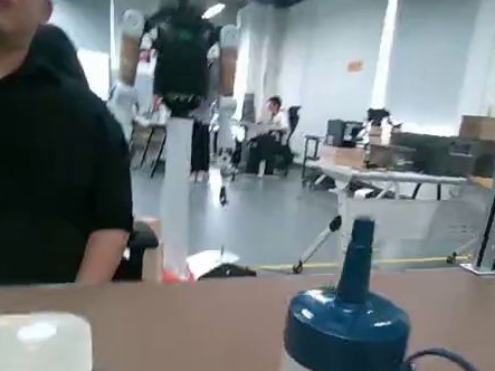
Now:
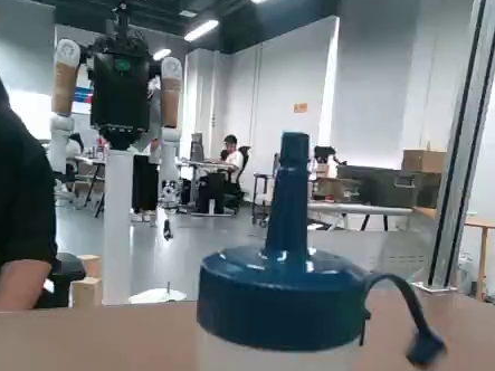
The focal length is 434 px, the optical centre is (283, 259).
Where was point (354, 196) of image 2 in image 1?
[408, 164]
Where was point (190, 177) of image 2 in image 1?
[241, 137]
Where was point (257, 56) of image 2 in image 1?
[312, 10]
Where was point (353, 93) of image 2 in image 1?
[412, 50]
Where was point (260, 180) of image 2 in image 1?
[311, 142]
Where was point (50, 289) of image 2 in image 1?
[127, 256]
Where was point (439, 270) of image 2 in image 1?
[488, 254]
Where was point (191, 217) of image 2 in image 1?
[242, 178]
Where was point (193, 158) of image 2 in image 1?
[245, 118]
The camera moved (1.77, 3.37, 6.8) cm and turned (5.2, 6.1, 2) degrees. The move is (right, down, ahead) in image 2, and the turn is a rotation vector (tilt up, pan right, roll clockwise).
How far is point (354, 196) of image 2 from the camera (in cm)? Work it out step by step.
Match in image 1: (408, 164)
Lens distortion: small
Without the rotation = (408, 164) rotated by (-5.2, -6.1, -2) degrees = (355, 203)
Parallax in y = 203 - 196 = 7 px, too small to triangulate
Depth by eye ~ 260.8 cm
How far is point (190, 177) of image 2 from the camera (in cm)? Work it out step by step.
Match in image 1: (241, 137)
Lens distortion: small
Without the rotation = (241, 137) rotated by (-5.2, -6.1, -2) degrees = (192, 179)
Parallax in x = 192 - 190 = 2 px, too small to triangulate
Depth by eye ~ 619.3 cm
